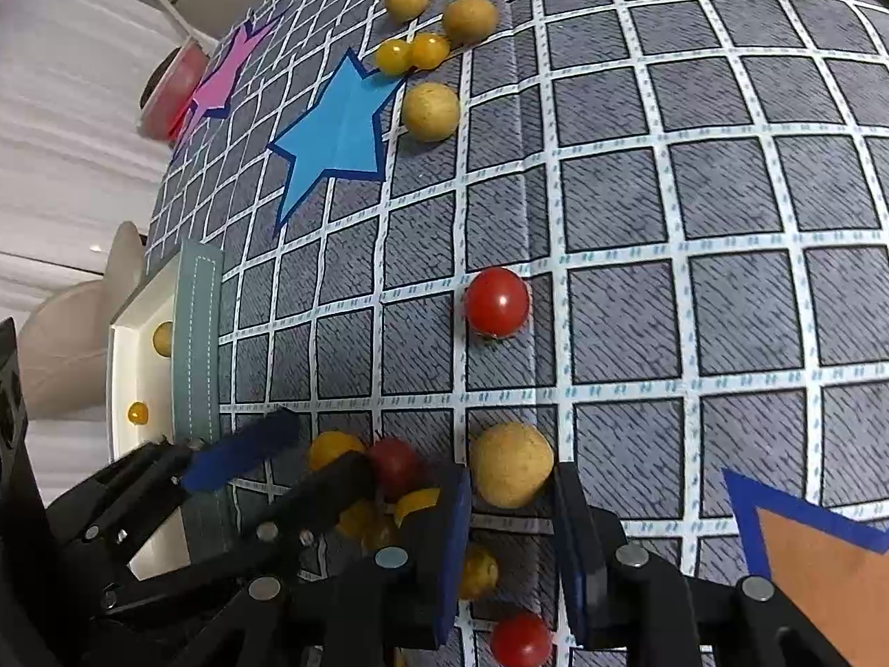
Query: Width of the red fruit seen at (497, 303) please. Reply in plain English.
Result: I'd estimate 2.0 cm.
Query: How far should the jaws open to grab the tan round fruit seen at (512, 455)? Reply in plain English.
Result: Somewhere near 2.3 cm.
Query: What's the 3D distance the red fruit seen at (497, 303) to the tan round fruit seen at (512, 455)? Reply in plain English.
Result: Roughly 4.6 cm in a straight line.
